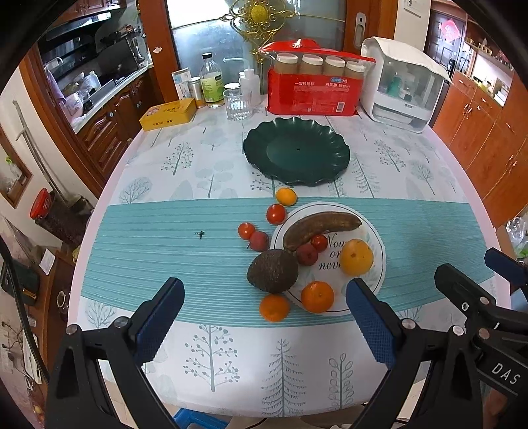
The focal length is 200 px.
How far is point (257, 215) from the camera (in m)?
0.361
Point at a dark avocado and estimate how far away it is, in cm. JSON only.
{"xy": [272, 271], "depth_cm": 25.2}
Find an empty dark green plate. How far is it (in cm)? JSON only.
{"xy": [297, 152], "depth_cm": 43.8}
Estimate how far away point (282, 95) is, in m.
0.479
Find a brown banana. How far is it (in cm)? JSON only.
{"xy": [321, 226], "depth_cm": 31.1}
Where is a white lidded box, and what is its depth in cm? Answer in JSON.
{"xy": [404, 86], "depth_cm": 40.7}
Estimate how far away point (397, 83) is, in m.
0.426
